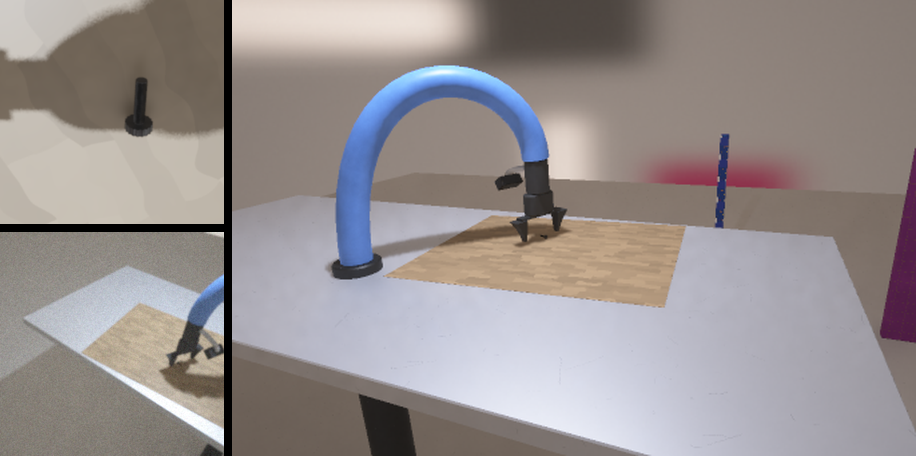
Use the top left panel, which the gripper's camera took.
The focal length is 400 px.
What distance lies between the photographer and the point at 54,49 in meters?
0.125

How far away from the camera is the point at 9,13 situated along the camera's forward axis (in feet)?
0.381

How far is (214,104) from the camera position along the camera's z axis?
0.143 metres

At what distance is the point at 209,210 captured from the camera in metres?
0.175

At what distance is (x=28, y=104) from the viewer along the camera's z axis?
0.136 m

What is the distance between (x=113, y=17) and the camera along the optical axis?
4.73 inches

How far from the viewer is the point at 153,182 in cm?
16.3

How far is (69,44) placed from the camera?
4.89 inches

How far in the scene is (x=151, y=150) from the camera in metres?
0.153
